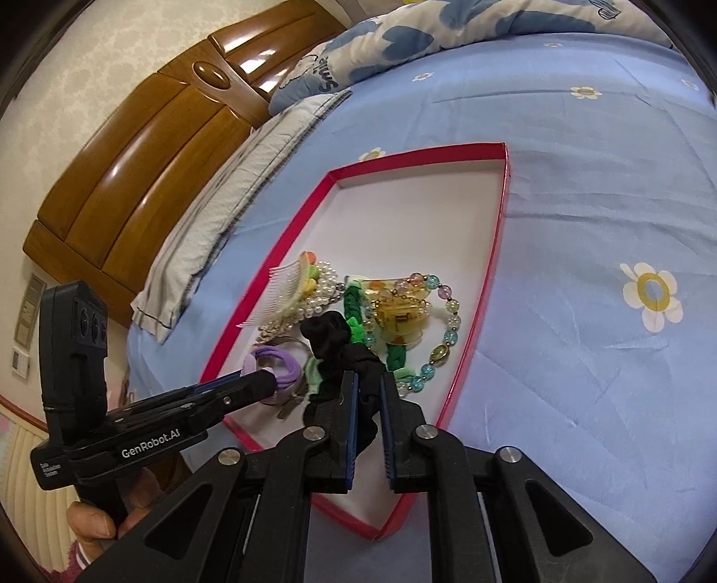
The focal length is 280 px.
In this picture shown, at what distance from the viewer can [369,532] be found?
3.70 inches

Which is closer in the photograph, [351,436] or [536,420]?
[351,436]

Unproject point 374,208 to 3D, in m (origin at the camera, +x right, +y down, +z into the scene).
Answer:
(0.010, -0.098, 0.260)

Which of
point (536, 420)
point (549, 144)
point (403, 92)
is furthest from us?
point (403, 92)

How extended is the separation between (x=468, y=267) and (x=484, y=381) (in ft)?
0.254

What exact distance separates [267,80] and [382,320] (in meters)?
1.187

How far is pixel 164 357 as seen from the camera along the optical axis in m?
0.370

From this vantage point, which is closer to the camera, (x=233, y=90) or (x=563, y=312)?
(x=563, y=312)

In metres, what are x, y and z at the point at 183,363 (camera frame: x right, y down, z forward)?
(-0.250, 0.075, 0.316)

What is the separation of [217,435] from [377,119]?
1.634 feet

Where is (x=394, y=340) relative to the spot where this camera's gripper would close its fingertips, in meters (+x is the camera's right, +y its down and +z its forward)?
(0.016, -0.018, 0.030)

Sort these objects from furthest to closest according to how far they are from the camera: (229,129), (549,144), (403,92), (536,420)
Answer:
(229,129), (403,92), (549,144), (536,420)

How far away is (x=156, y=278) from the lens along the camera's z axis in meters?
0.456

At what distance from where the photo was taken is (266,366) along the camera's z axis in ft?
0.678

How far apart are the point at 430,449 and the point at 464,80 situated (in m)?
0.516

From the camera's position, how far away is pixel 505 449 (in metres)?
0.065

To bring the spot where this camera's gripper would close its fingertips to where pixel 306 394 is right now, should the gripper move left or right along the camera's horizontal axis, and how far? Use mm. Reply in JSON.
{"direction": "left", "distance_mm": 41}

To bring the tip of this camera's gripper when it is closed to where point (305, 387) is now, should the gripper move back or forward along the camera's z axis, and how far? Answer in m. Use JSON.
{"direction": "forward", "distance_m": 0.055}

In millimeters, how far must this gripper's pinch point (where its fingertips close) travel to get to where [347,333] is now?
30

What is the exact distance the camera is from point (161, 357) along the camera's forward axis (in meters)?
0.377

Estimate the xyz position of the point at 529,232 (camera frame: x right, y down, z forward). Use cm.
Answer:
(11.3, -5.1, 16.0)

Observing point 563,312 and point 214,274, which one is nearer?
point 563,312

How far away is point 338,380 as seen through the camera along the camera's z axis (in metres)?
0.147

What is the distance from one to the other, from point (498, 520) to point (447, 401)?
0.065 m

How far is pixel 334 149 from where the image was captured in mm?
409

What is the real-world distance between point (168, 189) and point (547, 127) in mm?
947

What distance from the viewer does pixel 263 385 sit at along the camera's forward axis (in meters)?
0.166
